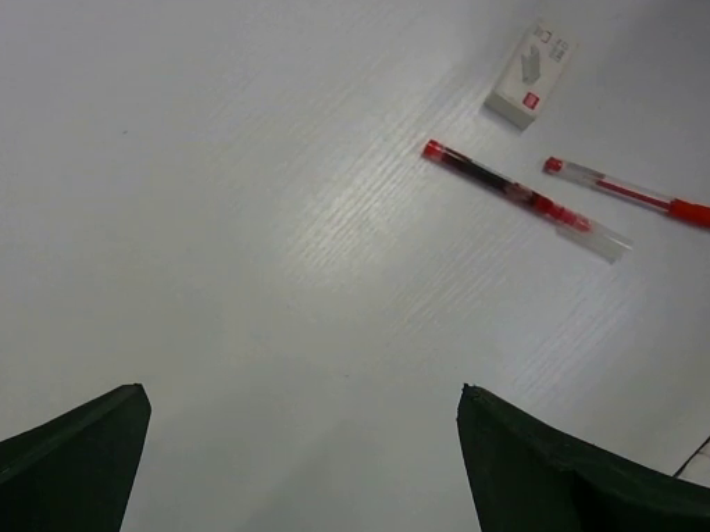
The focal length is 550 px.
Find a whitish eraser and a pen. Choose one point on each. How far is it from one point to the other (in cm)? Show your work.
Whitish eraser: at (518, 97), depth ≈ 32.1 cm
Pen: at (574, 225), depth ≈ 33.7 cm
Difference across the image ≈ 8.3 cm
Depth difference = 33.7 - 32.1 = 1.6 cm
Straight-line distance = √(difference across the image² + depth difference²) = √(8.3² + 1.6²) = 8.5 cm
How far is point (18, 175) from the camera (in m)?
0.320
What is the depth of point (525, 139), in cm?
33.6
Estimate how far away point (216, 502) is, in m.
0.330
